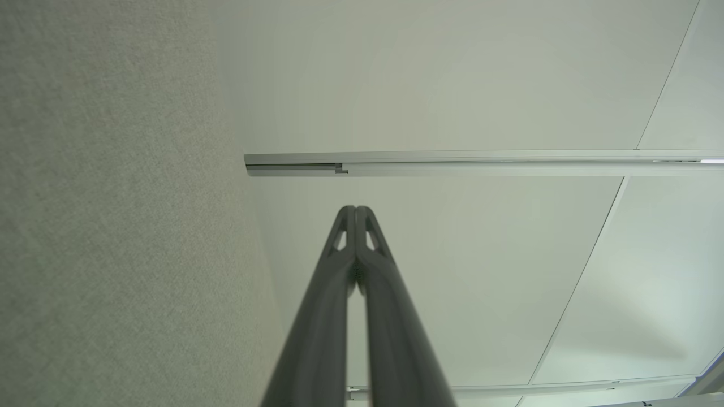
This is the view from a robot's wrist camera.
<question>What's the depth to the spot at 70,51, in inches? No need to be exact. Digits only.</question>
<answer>6</answer>
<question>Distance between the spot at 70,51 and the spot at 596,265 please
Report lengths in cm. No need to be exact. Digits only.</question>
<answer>119</answer>
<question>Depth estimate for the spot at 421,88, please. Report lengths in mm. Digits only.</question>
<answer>647</answer>
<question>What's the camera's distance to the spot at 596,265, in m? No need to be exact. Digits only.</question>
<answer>0.85</answer>
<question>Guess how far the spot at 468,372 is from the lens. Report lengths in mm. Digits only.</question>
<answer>1106</answer>
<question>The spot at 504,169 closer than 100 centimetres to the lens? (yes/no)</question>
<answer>yes</answer>
